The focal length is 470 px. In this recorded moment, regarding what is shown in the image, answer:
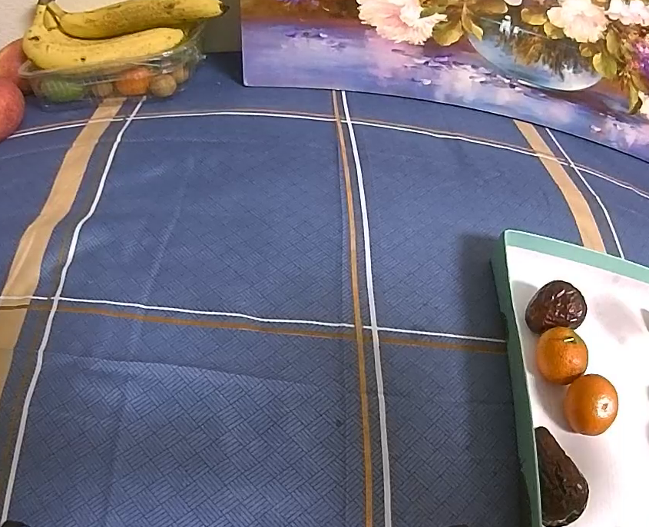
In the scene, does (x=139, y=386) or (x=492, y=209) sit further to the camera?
(x=492, y=209)

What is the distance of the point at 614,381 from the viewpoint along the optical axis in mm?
274

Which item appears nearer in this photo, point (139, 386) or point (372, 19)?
point (139, 386)

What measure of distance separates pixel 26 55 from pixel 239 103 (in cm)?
23.0

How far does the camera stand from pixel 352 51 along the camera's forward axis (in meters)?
0.445

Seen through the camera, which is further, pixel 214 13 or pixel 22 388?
pixel 214 13

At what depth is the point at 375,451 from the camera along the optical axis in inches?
8.88

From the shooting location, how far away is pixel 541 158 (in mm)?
433

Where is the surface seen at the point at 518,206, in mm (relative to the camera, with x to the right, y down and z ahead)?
(162, -55, 371)

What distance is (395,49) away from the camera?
444mm

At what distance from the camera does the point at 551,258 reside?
1.051 feet

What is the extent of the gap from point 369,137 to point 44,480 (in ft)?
1.179

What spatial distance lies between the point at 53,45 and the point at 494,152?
1.422ft

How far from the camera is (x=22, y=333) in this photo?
0.245m

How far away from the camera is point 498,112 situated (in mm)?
482

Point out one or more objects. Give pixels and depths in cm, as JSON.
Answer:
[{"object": "bananas", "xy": [117, 27], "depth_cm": 41.0}]

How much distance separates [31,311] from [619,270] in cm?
42.3

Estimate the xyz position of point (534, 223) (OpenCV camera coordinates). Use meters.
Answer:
(0.171, -0.040, 0.360)
